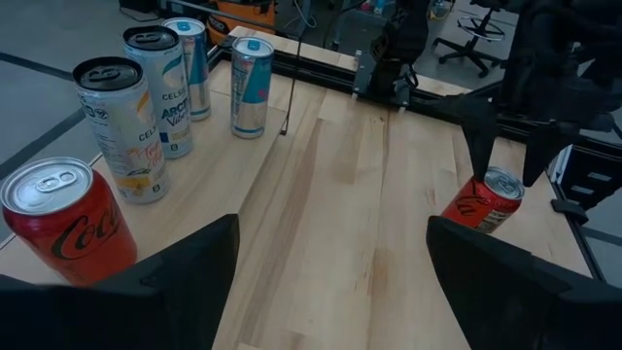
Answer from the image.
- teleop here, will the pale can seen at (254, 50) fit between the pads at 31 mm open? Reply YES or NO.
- NO
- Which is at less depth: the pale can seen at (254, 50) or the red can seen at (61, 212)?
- The red can is closer to the camera.
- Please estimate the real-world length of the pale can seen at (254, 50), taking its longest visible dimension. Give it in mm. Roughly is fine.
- around 140 mm
